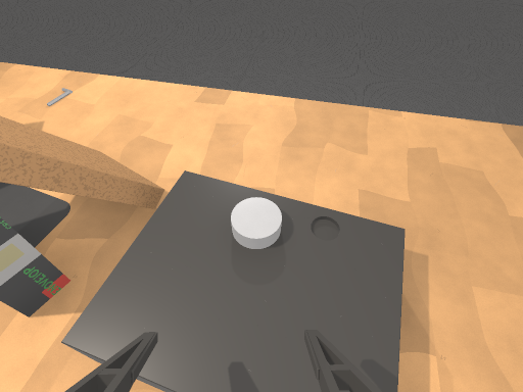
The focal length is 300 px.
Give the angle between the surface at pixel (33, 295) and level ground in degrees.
90°.

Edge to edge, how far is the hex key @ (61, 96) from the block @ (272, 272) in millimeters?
280 millimetres.

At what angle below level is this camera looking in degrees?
50°.

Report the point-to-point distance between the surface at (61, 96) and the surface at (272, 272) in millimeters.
409 millimetres.

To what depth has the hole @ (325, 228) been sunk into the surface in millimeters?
4 millimetres.

